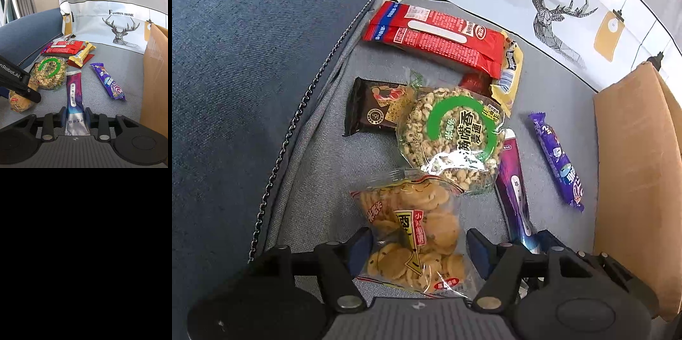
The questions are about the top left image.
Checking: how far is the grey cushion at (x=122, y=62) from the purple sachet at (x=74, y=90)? 6.9 inches.
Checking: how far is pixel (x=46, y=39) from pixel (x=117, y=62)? 10.8 inches.
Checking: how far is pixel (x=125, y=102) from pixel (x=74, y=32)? 17.3 inches.
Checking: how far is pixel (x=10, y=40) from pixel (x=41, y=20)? 6.1 inches.
